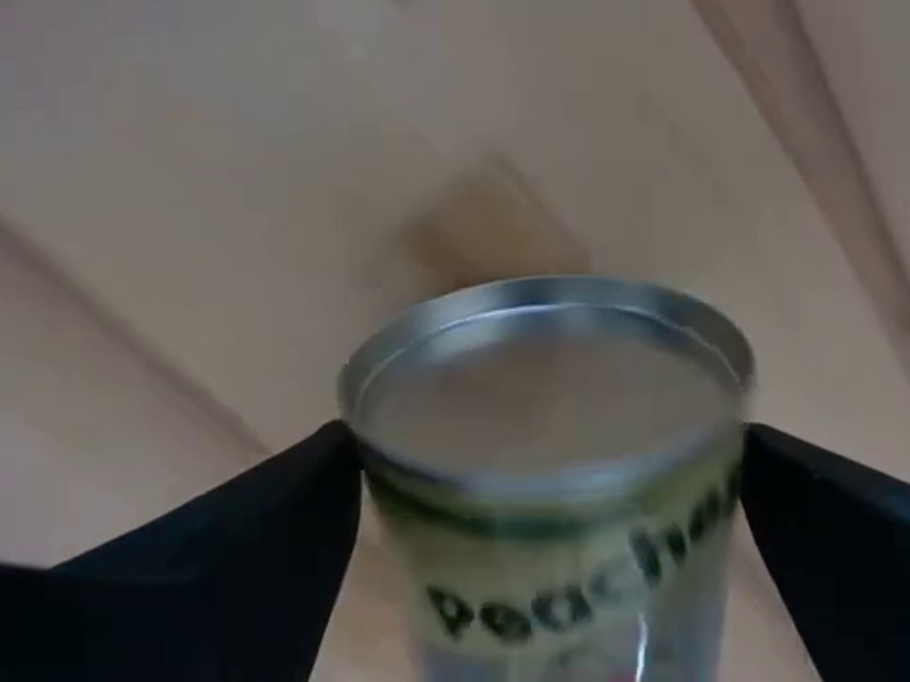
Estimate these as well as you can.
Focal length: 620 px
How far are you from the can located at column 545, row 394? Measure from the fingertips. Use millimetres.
11 mm in a straight line.
